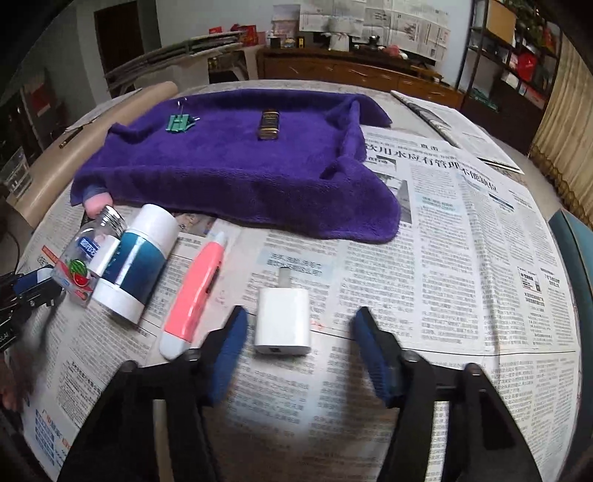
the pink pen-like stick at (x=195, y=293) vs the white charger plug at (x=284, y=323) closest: the white charger plug
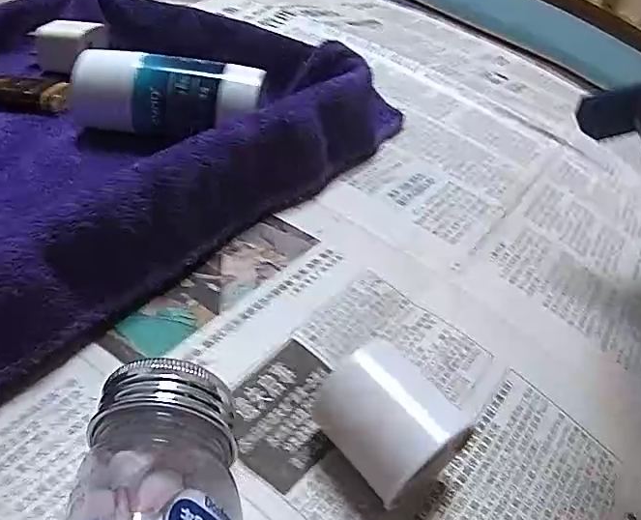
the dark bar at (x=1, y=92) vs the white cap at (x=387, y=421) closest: the white cap
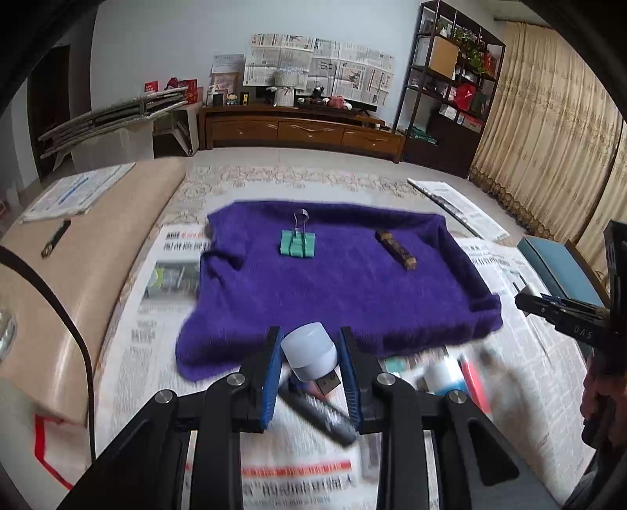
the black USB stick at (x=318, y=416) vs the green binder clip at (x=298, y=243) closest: the black USB stick
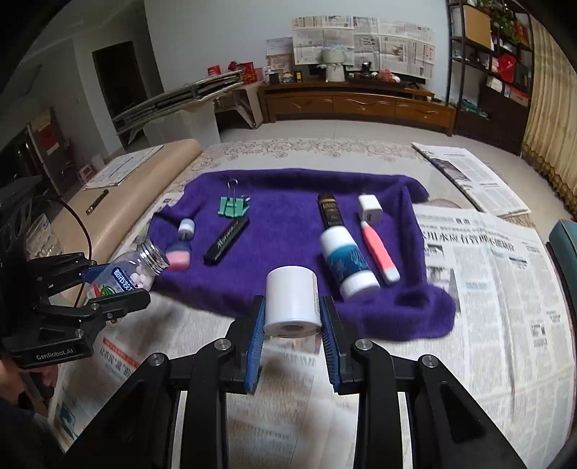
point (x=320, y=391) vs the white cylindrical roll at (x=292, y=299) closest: the white cylindrical roll at (x=292, y=299)
